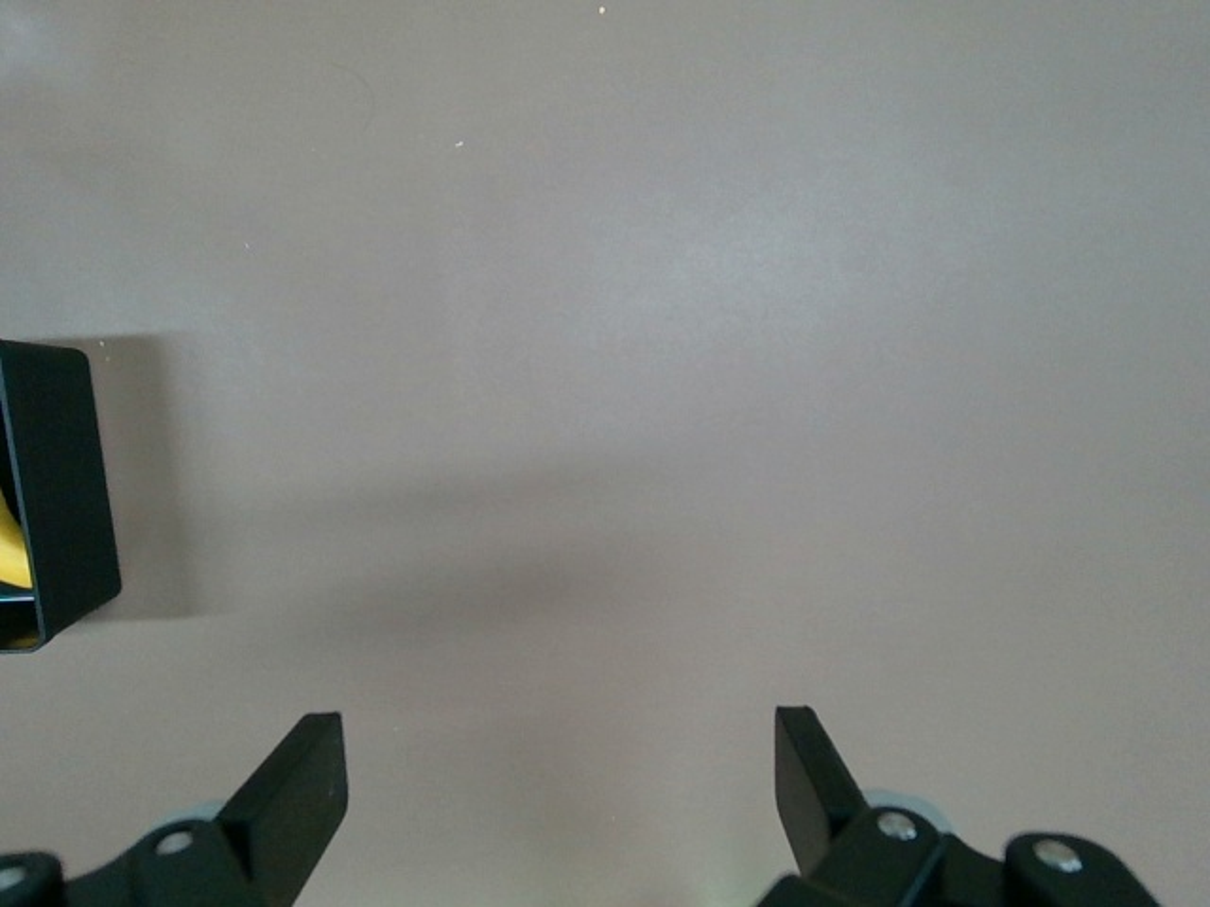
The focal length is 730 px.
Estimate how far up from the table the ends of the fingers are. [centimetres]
about 46.5cm
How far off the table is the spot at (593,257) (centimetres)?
about 0.0cm
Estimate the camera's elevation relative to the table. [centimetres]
about 61.8cm
